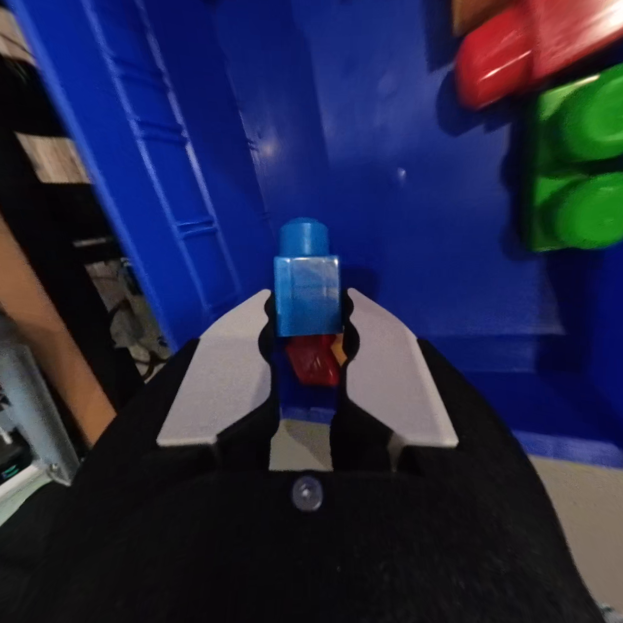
Is the spot at pixel (x=272, y=140) less than 0.11 m away from where the picture was taken? Yes or no?
Answer:
No.
Quick one: depth of the spot at pixel (x=569, y=297)? Report lengths in metres.
Answer:
0.140 m.
Identify whichever of the spot at pixel (x=37, y=23) and the spot at pixel (x=325, y=106) lies farther from the camera.
Answer:
The spot at pixel (x=325, y=106).
Can you measure the spot at pixel (x=601, y=502) to the spot at pixel (x=35, y=506)? Report lengths in metres.
Answer:
0.907 m.
